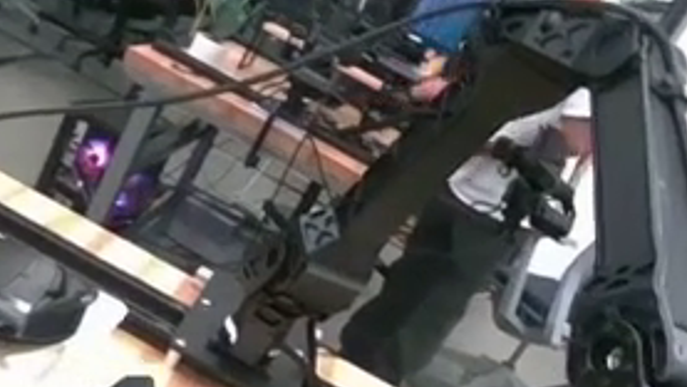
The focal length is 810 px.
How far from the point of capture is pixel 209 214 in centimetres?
274.8

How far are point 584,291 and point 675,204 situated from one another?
68 mm

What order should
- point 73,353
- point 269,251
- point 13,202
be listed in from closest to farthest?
point 73,353
point 269,251
point 13,202

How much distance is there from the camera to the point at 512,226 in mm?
1979

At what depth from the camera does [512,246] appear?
2.021 meters

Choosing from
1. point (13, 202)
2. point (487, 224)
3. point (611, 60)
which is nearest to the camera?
point (611, 60)

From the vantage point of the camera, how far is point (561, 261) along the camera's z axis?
283.2 cm

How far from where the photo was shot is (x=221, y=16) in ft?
7.139

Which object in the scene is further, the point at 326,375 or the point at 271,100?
the point at 271,100

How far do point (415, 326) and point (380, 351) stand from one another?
0.123 meters

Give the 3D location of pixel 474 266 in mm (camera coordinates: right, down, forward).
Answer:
(314, 185, 2050)

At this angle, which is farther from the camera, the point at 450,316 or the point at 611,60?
the point at 450,316

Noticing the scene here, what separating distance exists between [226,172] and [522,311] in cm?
116.5

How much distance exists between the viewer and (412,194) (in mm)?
634

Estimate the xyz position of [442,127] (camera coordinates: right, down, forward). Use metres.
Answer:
(0.067, -0.045, 0.598)

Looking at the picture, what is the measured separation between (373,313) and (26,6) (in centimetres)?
301.2

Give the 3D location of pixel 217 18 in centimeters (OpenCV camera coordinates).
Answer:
(-34.4, -46.5, 218.1)

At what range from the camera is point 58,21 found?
4.295m

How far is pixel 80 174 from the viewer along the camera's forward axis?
246.1 cm

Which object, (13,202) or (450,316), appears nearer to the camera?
(13,202)

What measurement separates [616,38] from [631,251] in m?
0.152

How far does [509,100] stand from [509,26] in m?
0.049

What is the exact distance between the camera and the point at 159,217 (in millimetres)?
2560
